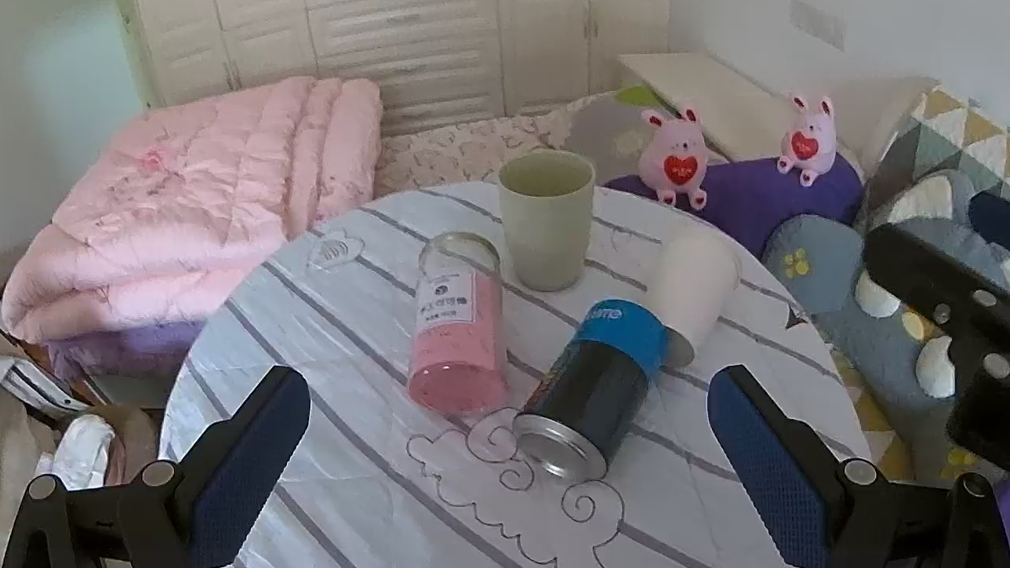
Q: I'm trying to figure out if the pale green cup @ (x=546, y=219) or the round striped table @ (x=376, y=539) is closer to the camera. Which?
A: the round striped table
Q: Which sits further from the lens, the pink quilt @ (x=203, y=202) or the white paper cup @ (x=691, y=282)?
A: the pink quilt
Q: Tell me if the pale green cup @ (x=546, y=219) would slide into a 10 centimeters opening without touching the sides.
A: yes
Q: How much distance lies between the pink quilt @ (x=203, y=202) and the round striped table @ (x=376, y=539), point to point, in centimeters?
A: 90.1 centimeters
